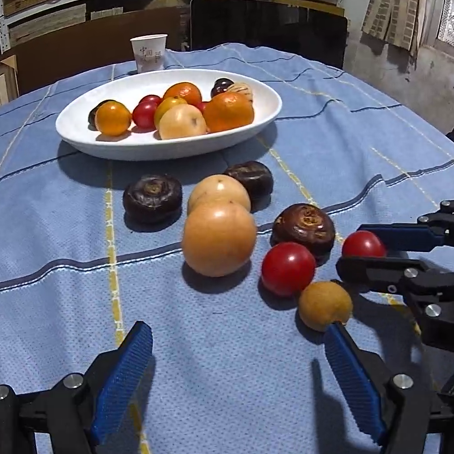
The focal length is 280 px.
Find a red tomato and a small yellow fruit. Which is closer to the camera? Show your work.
Red tomato: pixel (363, 244), depth ~ 15.3 cm
Small yellow fruit: pixel (325, 306), depth ~ 13.0 cm
Compare the depths: 13.0 < 15.3
Answer: small yellow fruit
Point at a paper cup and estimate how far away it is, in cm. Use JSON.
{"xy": [148, 52], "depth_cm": 40.0}
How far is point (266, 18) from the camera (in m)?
1.025
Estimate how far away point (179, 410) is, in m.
0.113
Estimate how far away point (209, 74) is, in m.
0.340
